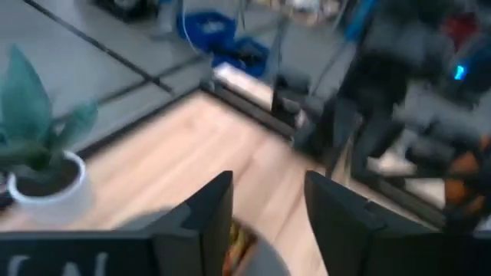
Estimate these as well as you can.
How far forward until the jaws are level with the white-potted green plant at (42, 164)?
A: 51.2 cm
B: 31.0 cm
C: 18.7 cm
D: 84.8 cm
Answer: C
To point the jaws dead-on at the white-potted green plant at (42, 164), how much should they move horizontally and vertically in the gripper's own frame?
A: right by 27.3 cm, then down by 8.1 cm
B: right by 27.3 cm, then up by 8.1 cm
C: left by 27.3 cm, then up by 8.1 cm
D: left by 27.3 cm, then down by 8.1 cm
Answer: D
